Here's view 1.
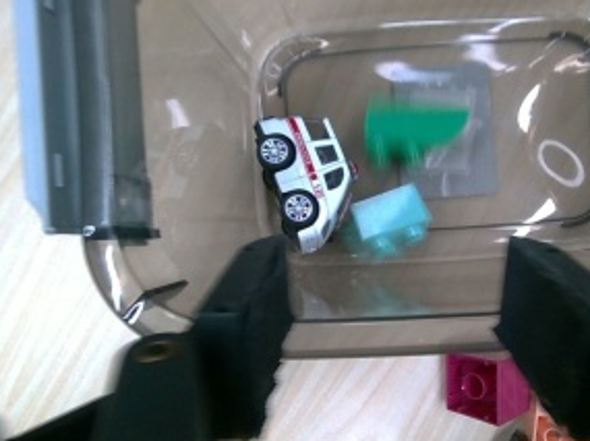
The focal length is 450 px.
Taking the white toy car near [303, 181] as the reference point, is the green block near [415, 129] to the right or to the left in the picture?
Right
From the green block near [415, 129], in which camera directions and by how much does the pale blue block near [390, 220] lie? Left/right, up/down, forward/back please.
Left 0.5 in, down 1.9 in, back 0.2 in
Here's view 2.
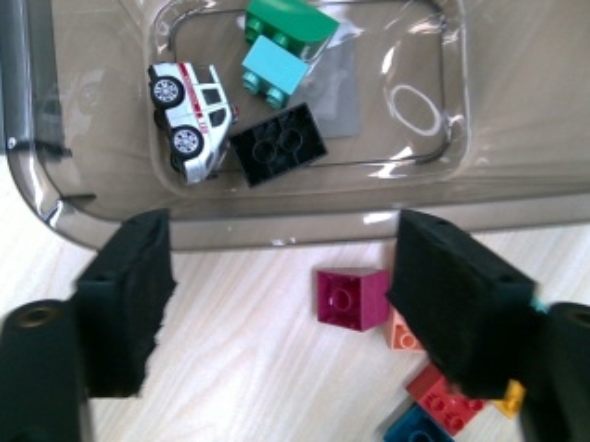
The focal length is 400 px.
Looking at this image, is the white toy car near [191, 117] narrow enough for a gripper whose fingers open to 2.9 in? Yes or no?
Yes
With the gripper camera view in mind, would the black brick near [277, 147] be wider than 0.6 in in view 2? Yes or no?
Yes
